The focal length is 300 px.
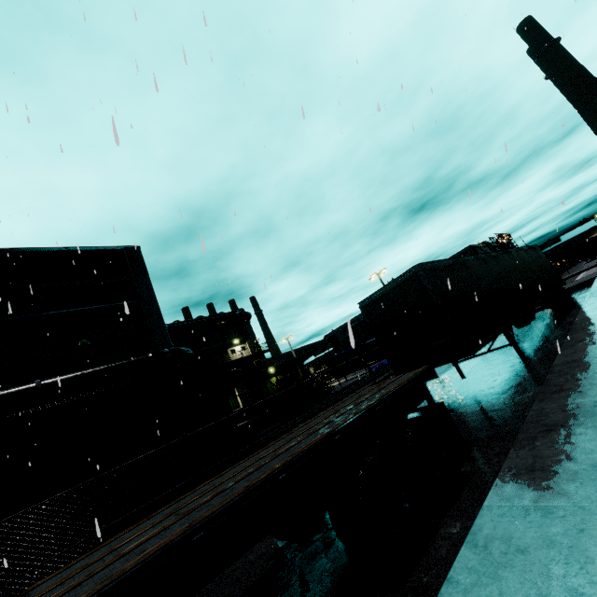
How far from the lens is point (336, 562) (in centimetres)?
414

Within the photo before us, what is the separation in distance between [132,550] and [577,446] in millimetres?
4855

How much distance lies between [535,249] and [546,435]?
1831cm

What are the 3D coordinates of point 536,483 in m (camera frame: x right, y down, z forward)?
(2.45, 1.91, 3.07)

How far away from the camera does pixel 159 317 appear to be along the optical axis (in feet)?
62.6

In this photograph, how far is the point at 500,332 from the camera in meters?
9.39

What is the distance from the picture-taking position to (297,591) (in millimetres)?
3932

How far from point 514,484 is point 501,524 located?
0.66 meters

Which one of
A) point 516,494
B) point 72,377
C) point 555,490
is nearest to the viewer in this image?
point 555,490

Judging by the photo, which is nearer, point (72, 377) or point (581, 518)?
point (581, 518)

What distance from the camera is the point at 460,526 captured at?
12.2 ft

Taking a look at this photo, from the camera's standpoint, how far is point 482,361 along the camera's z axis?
43.0 ft

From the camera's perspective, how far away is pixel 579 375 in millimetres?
5309

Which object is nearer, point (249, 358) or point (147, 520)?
point (147, 520)

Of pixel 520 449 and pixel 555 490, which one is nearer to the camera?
pixel 555 490

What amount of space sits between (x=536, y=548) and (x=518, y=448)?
6.08 ft

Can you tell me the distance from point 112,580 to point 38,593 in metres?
1.41

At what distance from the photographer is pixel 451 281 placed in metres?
9.27

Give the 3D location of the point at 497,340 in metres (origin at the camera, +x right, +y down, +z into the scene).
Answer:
(11.46, 2.39, 17.17)

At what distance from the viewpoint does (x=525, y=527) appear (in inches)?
102

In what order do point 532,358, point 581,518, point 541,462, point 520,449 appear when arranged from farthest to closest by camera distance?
point 532,358 > point 520,449 > point 541,462 > point 581,518

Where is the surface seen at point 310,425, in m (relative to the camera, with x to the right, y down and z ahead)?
(0.22, 2.36, 5.54)

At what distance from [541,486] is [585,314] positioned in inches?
409
